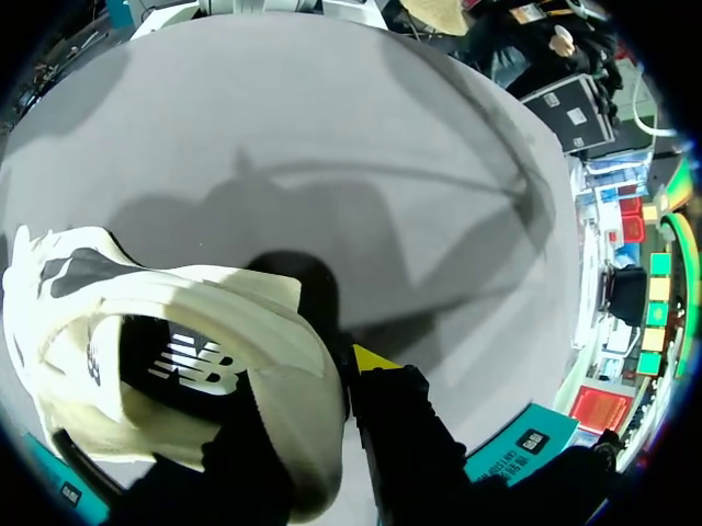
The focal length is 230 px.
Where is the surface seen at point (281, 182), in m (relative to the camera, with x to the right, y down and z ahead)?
(-0.042, -0.055, 0.149)

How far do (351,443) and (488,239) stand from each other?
0.810ft

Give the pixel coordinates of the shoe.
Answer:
[166,297]

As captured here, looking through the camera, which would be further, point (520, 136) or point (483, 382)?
point (520, 136)

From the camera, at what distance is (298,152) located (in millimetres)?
153

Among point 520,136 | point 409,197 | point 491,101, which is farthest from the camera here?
point 520,136

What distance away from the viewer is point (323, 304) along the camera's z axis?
0.158m

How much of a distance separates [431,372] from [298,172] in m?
0.206

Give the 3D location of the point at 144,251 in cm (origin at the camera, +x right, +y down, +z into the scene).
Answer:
(-13.8, -0.7, 11.7)

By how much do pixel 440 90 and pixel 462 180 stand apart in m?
0.120

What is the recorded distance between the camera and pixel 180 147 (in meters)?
0.123

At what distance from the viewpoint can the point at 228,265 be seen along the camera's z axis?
0.139m

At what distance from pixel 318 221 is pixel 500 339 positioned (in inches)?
10.02

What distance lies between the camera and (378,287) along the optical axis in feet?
0.564

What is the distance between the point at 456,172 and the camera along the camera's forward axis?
0.658 feet

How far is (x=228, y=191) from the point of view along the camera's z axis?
0.138 meters

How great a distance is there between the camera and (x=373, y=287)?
17.1 cm

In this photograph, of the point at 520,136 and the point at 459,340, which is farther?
the point at 520,136
